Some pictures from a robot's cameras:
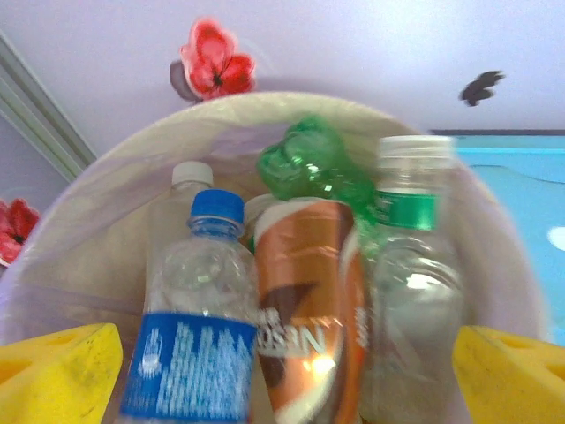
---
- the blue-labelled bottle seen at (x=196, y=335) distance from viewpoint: 0.15m.
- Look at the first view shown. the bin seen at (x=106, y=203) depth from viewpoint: 0.23m.
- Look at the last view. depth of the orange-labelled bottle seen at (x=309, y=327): 0.16m.
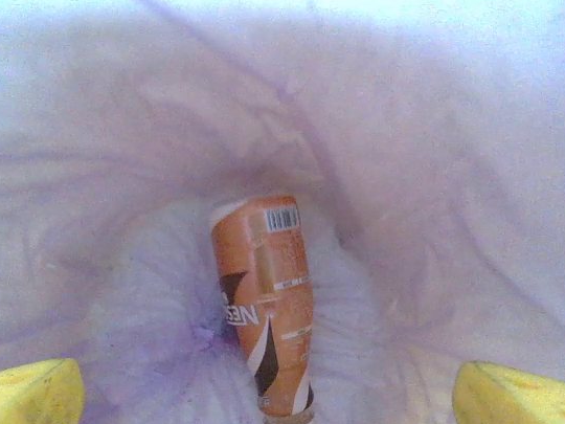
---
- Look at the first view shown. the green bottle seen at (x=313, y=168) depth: 0.23m.
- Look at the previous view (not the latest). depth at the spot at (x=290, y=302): 0.16m.
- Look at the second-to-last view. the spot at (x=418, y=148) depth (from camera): 0.19m.
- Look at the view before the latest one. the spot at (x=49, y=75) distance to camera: 0.35m.
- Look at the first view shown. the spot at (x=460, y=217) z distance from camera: 0.18m.
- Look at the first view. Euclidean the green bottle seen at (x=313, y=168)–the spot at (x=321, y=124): 0.03m.
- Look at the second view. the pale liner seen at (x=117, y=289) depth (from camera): 0.27m.
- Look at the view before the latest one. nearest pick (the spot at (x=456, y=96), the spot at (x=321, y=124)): The spot at (x=321, y=124).
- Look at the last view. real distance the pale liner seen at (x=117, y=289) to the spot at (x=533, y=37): 0.25m.
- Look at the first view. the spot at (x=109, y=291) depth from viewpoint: 0.25m.
